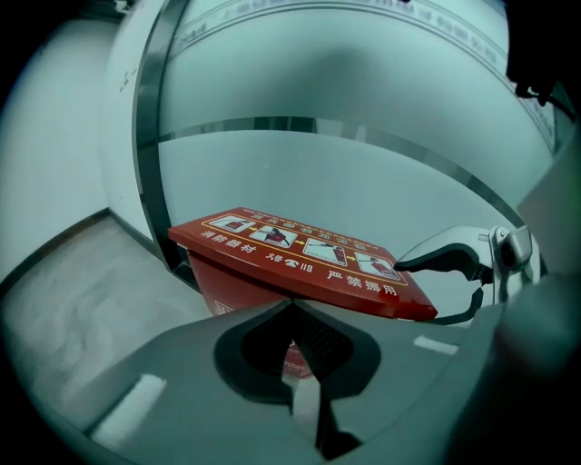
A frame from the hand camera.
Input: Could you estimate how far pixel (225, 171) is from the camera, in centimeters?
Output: 42.8
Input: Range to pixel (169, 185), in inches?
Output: 21.6
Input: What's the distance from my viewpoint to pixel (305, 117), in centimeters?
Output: 29.5
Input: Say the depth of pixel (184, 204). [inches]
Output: 22.2
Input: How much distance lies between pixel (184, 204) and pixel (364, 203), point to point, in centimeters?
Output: 74.9
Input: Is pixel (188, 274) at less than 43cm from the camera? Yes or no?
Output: No
